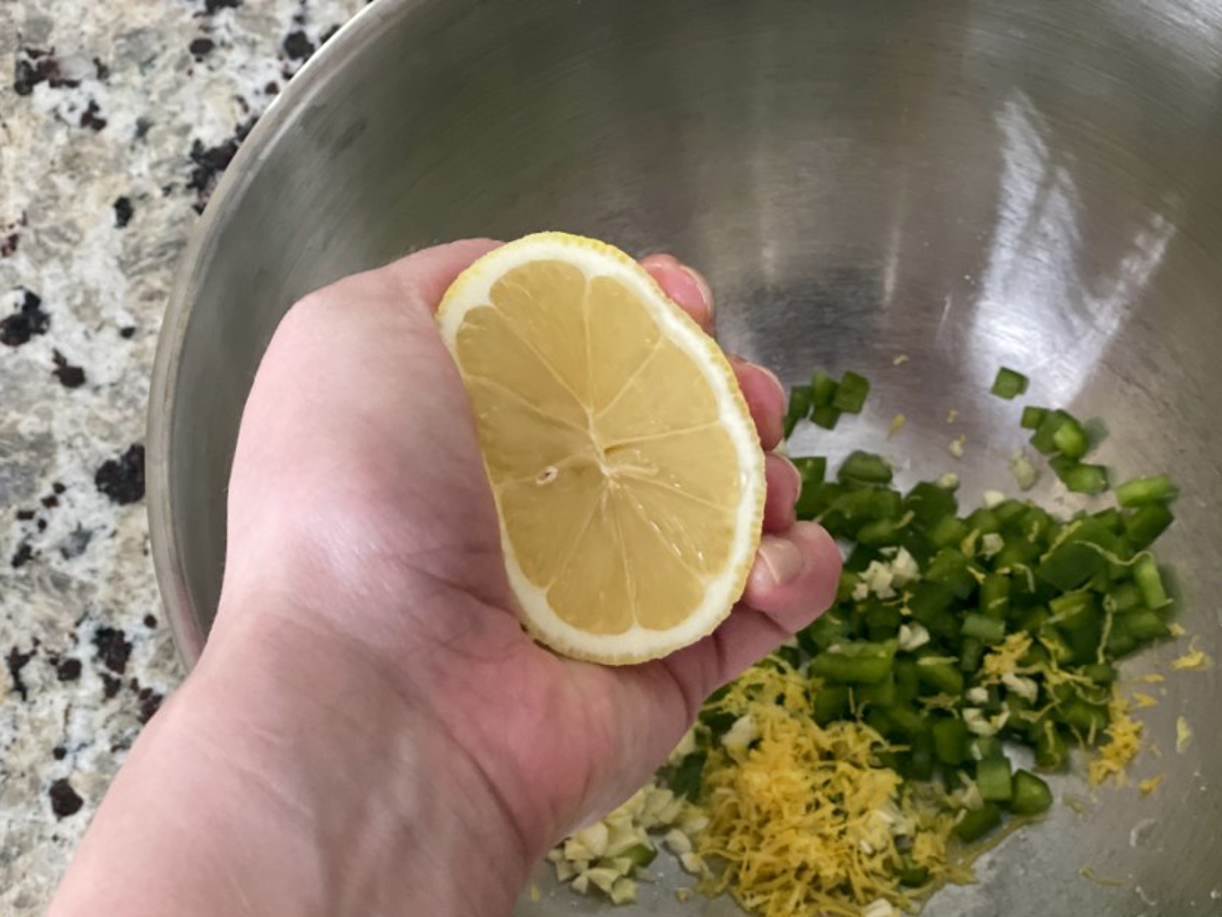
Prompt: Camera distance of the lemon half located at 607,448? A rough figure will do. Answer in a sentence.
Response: The depth is 270 mm.

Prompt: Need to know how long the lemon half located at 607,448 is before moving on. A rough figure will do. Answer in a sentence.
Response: My estimate is 66 mm.

